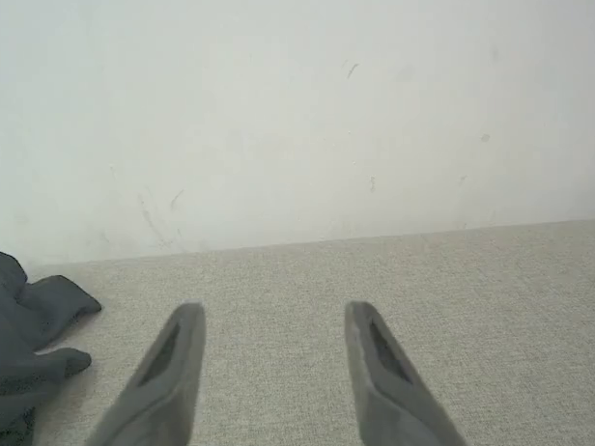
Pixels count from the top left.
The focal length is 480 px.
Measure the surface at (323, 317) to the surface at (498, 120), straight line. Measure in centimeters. approximately 33.5 cm
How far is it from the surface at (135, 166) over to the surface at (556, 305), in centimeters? approximately 42.5 cm
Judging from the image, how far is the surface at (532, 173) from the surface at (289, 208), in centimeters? approximately 28.9 cm
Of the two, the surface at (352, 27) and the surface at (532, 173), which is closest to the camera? the surface at (352, 27)
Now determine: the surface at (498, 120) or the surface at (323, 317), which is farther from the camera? the surface at (498, 120)
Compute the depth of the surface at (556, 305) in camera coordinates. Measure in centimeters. approximately 33.1 cm
